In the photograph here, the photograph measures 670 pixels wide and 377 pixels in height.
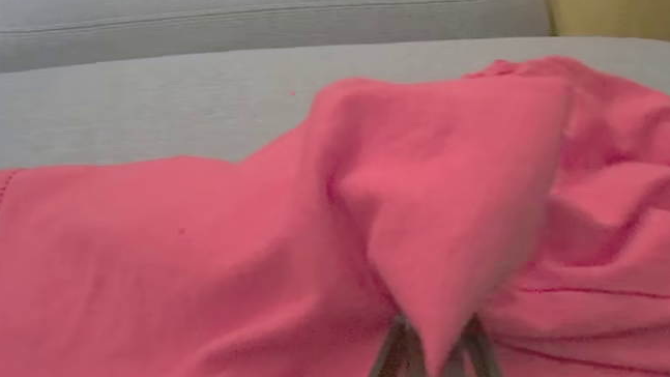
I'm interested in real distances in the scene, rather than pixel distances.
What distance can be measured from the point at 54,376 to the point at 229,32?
1.255 feet

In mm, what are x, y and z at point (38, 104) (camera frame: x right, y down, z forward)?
(-160, -44, 320)

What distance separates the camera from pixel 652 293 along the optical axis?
0.460ft

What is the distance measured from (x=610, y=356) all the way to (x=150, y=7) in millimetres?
469

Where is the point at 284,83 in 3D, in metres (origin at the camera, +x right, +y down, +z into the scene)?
(-0.027, -0.059, 0.319)

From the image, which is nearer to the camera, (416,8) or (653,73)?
(653,73)

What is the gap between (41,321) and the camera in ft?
0.544

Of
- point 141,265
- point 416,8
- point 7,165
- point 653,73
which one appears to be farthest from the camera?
point 416,8

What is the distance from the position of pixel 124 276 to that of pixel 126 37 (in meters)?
0.377

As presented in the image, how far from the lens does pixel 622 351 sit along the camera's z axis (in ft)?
0.461

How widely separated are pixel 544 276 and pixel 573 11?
427 mm

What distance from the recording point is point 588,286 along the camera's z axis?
145mm

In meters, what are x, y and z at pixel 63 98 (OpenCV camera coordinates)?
(-0.147, -0.047, 0.322)

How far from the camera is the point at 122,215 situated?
0.181 m

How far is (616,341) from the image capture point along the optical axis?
0.142m

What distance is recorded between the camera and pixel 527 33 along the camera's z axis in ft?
1.636

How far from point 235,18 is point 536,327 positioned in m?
0.414

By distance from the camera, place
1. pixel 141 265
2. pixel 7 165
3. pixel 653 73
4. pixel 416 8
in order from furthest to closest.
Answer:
1. pixel 416 8
2. pixel 653 73
3. pixel 7 165
4. pixel 141 265

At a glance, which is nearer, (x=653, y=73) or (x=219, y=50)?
(x=653, y=73)

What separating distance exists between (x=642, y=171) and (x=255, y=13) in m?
0.388

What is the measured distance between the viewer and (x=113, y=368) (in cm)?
14.9

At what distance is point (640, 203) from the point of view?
0.156m

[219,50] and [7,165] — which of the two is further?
[219,50]
